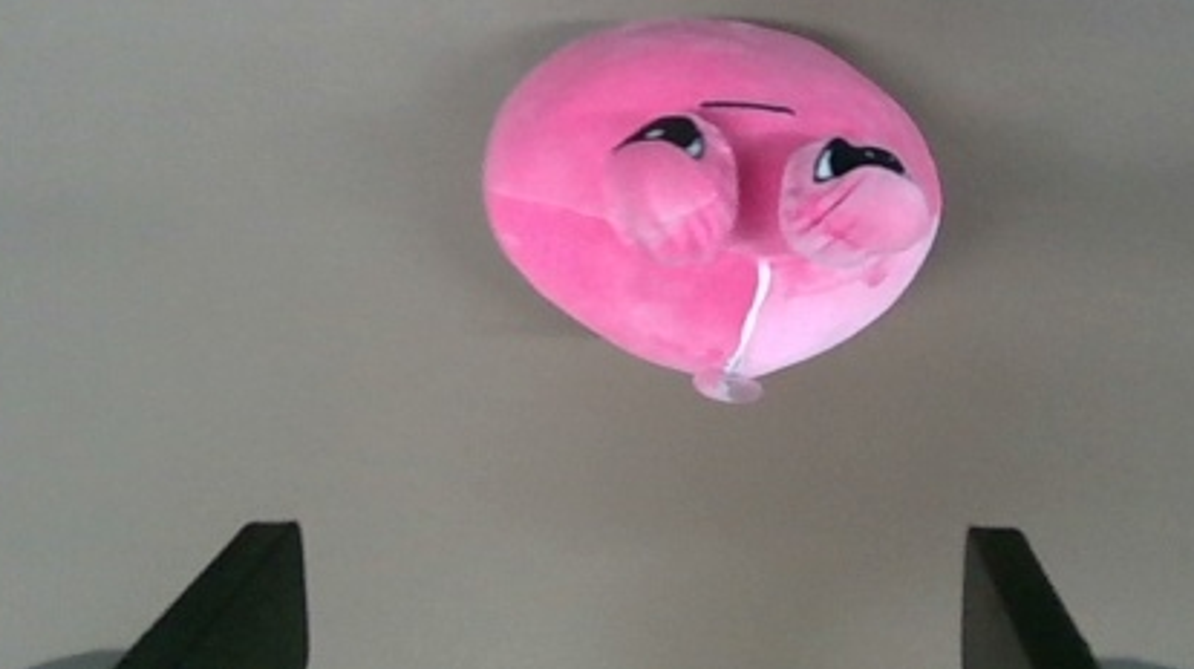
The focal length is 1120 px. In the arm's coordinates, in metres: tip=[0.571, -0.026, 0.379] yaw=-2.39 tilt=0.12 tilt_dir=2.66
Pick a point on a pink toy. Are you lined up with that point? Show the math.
Pink toy: at (705, 185)
Spot straight below the gripper: (646, 245)
Gap right in the picture ≈ 0.019 m
Gap up in the picture ≈ 0.019 m
Picture right, in the arm's axes = (cos(yaw), sin(yaw)) = (cos(-2.39), sin(-2.39)) = (-0.731, -0.683)
Picture up, in the arm's axes = (-sin(yaw), cos(yaw)) = (0.683, -0.731)
Move = gap right × picture right + gap up × picture up = 0.019 × (-0.731, -0.683) + 0.019 × (0.683, -0.731) = (-0.001, -0.027) m
Goal = tip + move = (0.571, -0.026) + (-0.001, -0.027) = (0.570, -0.053) m
Length of the move = √((-0.001)² + (-0.027)²) = 0.027 m
Lined up (within 0.02 m)? 0.027 ≥ 0.02, so no
